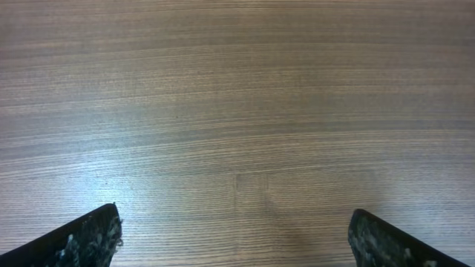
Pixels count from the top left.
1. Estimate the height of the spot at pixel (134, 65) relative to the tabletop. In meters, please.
Approx. 0.000 meters.
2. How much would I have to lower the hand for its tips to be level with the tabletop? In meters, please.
Approx. 0.190 meters.
